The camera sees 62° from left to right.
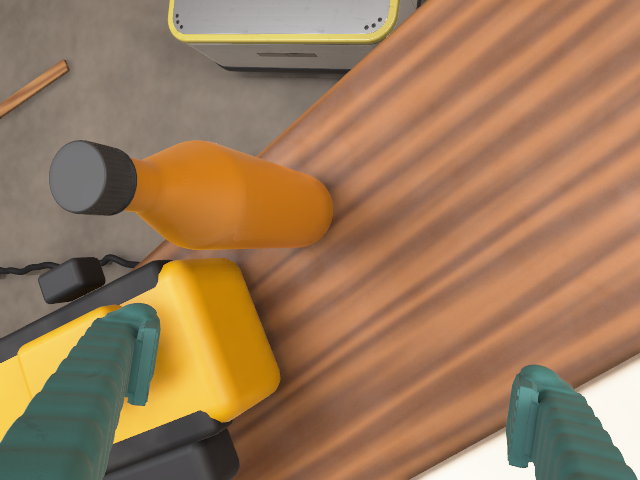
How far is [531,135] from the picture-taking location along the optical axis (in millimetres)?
440

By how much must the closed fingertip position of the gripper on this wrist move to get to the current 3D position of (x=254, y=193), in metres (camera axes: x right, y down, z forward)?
(-0.048, -0.105, 0.044)

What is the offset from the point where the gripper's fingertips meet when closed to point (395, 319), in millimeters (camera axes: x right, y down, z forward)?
(61, -4, 183)

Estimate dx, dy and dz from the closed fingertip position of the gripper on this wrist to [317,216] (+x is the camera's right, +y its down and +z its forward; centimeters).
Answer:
(-0.8, -9.5, 16.0)

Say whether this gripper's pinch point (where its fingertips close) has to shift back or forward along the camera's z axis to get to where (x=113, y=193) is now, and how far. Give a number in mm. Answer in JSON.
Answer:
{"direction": "back", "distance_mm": 48}

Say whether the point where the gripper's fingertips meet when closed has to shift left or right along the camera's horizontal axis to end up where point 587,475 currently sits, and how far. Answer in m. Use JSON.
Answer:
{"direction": "right", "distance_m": 0.071}

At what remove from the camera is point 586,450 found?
0.579 feet

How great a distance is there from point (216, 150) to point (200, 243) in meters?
0.058

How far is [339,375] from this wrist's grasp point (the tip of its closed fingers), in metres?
0.207

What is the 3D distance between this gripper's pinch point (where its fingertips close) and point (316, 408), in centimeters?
22.4

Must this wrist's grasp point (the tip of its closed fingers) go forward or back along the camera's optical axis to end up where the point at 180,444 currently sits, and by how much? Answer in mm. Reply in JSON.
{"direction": "forward", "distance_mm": 131}

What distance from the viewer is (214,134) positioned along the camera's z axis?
145.1cm

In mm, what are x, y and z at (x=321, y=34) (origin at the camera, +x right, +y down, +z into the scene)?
(3, -408, 1053)

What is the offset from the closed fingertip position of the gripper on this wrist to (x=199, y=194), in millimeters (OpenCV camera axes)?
(-74, -101, 6)

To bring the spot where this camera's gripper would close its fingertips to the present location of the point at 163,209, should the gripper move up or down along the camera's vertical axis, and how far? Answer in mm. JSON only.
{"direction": "up", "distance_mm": 92}

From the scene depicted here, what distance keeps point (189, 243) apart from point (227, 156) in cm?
5.8

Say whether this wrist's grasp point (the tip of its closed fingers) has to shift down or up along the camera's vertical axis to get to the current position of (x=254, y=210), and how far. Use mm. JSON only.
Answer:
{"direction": "up", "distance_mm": 94}

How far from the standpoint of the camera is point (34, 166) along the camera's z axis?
166.3 centimetres

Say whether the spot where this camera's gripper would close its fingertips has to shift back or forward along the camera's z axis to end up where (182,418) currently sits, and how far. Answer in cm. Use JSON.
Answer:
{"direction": "forward", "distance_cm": 12.8}

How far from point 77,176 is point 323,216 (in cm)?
25.2
